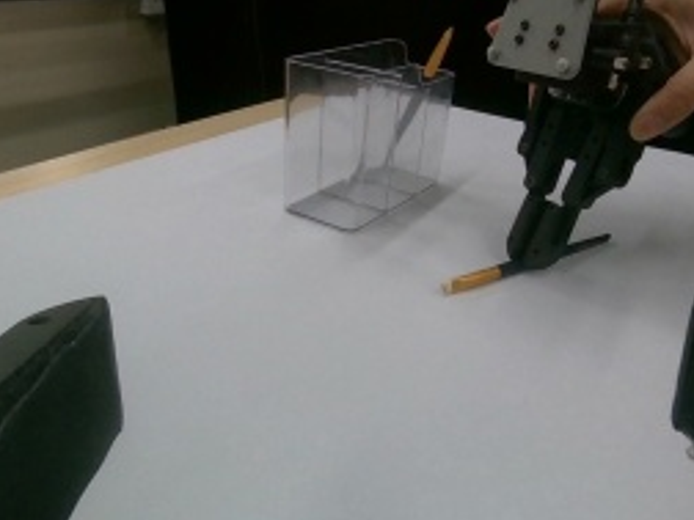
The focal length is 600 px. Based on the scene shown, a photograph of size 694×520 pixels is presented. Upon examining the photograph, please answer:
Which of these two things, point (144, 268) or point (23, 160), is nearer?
point (144, 268)

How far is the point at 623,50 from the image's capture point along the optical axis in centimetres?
29.3

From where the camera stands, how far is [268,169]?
1.571 ft

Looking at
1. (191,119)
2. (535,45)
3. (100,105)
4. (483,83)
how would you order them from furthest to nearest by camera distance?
1. (100,105)
2. (191,119)
3. (483,83)
4. (535,45)

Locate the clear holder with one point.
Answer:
(359, 144)

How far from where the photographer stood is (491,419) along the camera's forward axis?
246mm

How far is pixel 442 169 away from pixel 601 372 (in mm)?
264

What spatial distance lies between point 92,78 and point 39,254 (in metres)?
1.483

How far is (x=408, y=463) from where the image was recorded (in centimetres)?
22.2

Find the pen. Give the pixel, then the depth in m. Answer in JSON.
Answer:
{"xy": [475, 279], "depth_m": 0.336}

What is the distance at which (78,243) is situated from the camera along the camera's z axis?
1.158 ft

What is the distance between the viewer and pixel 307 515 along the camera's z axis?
0.650 feet

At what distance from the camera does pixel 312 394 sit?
251mm

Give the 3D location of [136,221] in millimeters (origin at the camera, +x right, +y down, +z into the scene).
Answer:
(-136, -25, 382)

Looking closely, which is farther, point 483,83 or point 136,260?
point 483,83

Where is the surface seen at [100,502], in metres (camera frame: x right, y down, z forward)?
(-0.083, 0.082, 0.196)

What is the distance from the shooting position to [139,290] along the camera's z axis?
1.026 feet

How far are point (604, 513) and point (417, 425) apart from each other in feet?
0.242

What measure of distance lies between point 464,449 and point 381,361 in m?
0.060
